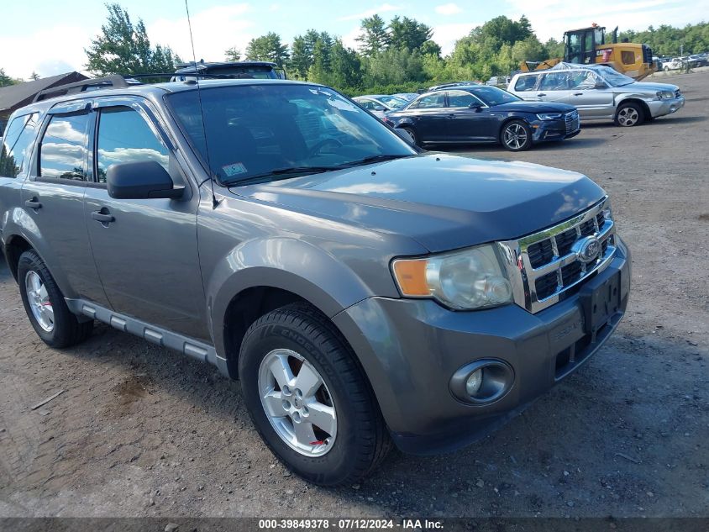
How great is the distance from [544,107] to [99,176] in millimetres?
11988

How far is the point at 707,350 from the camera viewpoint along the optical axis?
12.4ft

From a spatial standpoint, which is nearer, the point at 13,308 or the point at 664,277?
the point at 664,277

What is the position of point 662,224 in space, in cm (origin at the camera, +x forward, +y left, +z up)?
(659, -338, 45)

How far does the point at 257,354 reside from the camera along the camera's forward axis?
9.20 feet

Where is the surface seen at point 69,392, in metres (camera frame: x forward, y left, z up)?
(4.02, 1.91, -0.85)

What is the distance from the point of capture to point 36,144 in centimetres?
437

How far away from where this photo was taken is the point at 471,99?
14.7m

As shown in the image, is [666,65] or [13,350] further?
[666,65]

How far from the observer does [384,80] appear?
70373 mm

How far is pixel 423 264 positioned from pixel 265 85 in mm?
2046

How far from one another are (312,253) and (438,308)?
1.92 ft

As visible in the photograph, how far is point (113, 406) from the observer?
3786 millimetres

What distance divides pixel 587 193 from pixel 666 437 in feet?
4.16

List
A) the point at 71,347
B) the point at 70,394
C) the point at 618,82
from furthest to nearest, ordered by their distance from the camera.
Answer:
the point at 618,82 → the point at 71,347 → the point at 70,394

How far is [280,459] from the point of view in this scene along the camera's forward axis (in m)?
2.92

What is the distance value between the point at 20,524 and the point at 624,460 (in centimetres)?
282

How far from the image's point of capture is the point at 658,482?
2653 mm

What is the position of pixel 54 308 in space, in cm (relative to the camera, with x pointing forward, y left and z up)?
(443, 222, -31)

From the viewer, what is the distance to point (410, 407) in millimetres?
2303

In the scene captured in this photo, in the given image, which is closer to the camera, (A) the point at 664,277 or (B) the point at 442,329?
(B) the point at 442,329

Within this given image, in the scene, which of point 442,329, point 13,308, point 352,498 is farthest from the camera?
point 13,308

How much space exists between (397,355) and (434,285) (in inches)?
11.7
